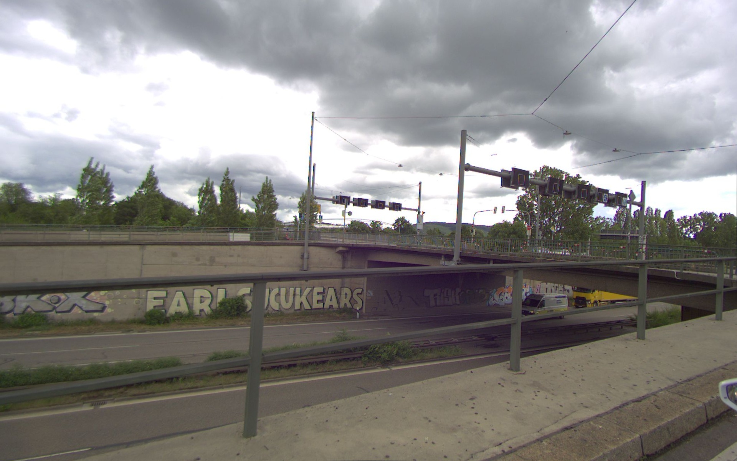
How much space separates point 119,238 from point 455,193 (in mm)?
24626

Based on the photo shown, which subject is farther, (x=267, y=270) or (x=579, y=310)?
(x=579, y=310)

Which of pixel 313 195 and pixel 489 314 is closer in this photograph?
pixel 489 314

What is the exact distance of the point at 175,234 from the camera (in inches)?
1407

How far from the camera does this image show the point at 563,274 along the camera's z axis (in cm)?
2054

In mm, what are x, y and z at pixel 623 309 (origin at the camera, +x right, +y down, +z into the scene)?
(31724, 9260, 47516)

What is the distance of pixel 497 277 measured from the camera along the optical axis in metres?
49.1

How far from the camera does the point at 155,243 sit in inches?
1155

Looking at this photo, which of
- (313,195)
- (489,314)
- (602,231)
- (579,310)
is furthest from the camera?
(602,231)

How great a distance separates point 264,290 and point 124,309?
10411 millimetres

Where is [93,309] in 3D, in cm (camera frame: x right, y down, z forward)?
(-2012, 532, 2736)

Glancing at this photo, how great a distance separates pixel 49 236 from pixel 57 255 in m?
6.80

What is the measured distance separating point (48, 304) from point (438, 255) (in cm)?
2783

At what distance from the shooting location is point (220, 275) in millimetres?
31687

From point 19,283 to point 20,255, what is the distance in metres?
1.79

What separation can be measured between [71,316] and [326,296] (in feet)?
64.0

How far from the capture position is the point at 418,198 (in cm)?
6433

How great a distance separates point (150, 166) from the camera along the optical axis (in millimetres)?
39359

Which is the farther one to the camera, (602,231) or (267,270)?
(602,231)

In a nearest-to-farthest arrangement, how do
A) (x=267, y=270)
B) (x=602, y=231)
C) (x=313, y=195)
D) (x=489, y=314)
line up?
(x=267, y=270) → (x=489, y=314) → (x=313, y=195) → (x=602, y=231)

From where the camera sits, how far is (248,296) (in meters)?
32.8

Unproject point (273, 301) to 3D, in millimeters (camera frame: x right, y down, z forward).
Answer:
(-8786, 5874, 33892)

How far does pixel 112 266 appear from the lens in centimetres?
2794
